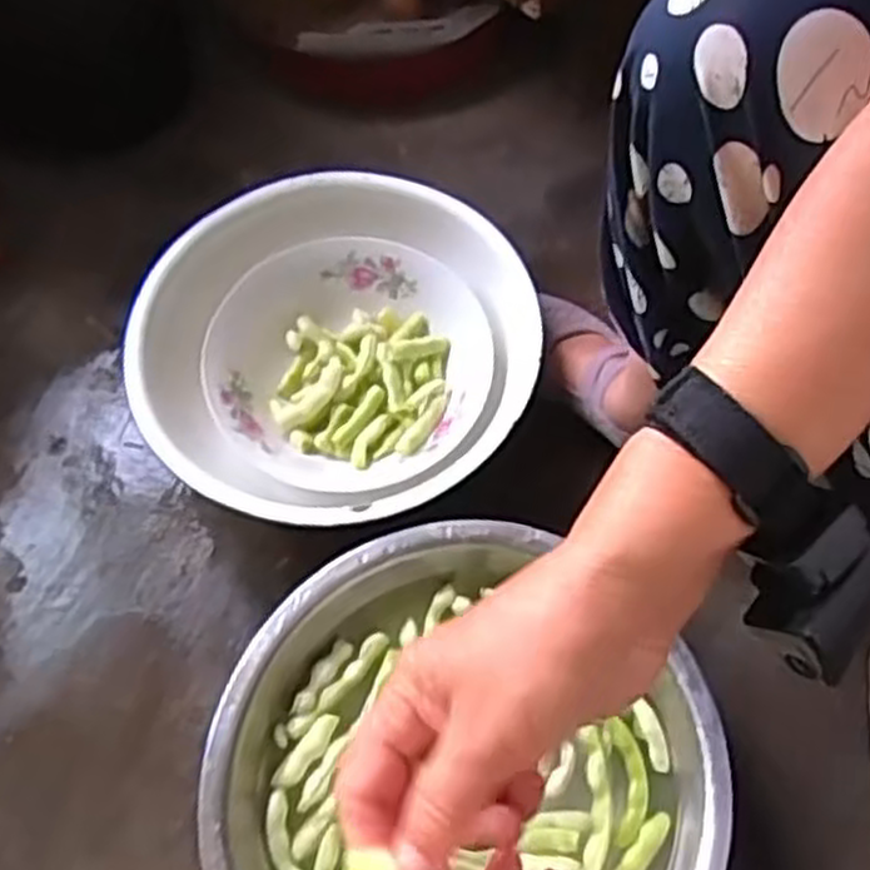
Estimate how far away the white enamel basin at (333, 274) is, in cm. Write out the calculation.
Opposite edges: (120, 354), (543, 354)
Real size ~ 33.0 cm
Apparent size = 543 - 120 = 423 px
Focal length ~ 950 px
Depth = focal length * real size / apparent size = 950 * 33.0 / 423 = 74.1 cm
